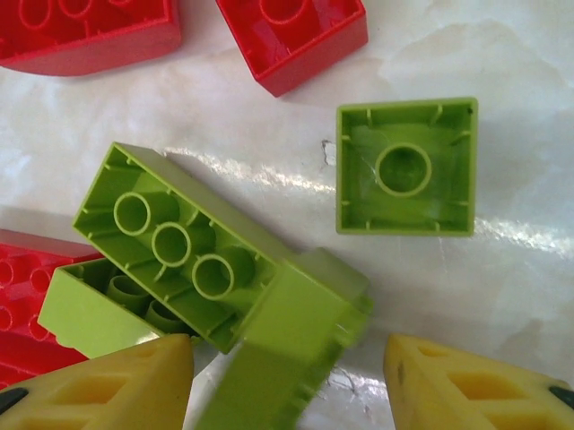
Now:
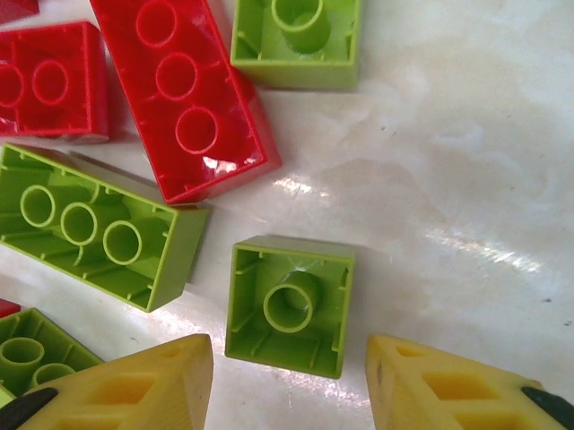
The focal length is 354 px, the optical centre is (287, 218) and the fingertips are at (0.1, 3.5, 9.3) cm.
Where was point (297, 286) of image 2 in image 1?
[411, 143]
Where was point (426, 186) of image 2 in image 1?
[531, 40]
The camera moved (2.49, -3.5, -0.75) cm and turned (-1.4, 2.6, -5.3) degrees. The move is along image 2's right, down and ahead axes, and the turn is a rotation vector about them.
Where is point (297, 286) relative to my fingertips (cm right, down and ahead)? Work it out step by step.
Same point in image 1: (411, 143)
Lens distortion: small
Without the rotation = (411, 143) rotated by (1.4, -2.6, 5.3) degrees = (401, 146)
Shift in y = 146 - 286 = -140 px
Pixels from centre = 146 - 218 = -72 px
Depth = (focal length × move down - pixels from centre × move ahead) / shift = (354 × (-3.5) - (-72) × (-0.75)) / (-140) = (-1239 - 54) / (-140) = -1293 / (-140) = 9.2 cm
Right of the camera = (x - centre x) × depth / focal length = (297 - 287) × 9.2 / 354 = 0.3 cm
Down from the camera = (y - centre y) × depth / focal length = (286 - 218) × 9.2 / 354 = 1.8 cm
Offset = (right, down, depth) - fingertips = (0.3, 1.8, 9.2) - (0.1, 3.5, 9.3) = (0.2, -1.7, -0.1) cm
Would the fingertips close on that exact spot? maybe
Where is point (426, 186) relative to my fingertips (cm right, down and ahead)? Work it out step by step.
Same point in image 1: (531, 40)
Lens distortion: small
Without the rotation = (531, 40) rotated by (1.4, -2.6, 5.3) degrees = (526, 57)
Shift in y = 57 - 186 = -129 px
Pixels from centre = 57 - 218 = -161 px
Depth = (focal length × move down - pixels from centre × move ahead) / shift = (354 × (-3.5) - (-161) × (-0.75)) / (-129) = (-1239 - 120.75) / (-129) = -1359.75 / (-129) = 10.5 cm
Right of the camera = (x - centre x) × depth / focal length = (426 - 287) × 10.5 / 354 = 4.1 cm
Down from the camera = (y - centre y) × depth / focal length = (186 - 218) × 10.5 / 354 = -0.9 cm
Offset = (right, down, depth) - fingertips = (4.1, -0.9, 10.5) - (0.1, 3.5, 9.3) = (4.0, -4.4, 1.2) cm
Would the fingertips close on that exact spot? no
